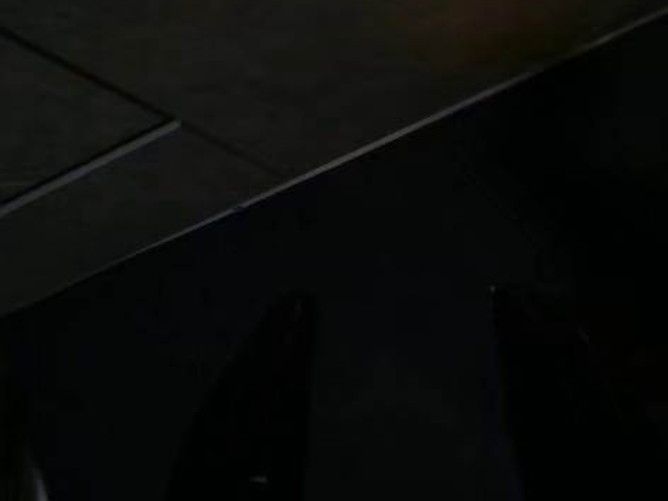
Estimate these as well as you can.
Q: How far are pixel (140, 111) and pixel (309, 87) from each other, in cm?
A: ~7.4 centimeters.
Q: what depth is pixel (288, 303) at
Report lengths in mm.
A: ~95 millimeters.
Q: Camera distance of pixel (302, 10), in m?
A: ~0.203 meters.
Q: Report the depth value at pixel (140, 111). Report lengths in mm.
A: ~245 millimeters.
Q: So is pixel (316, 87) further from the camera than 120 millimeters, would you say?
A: Yep.
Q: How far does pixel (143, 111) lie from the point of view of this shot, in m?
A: ~0.245 meters.
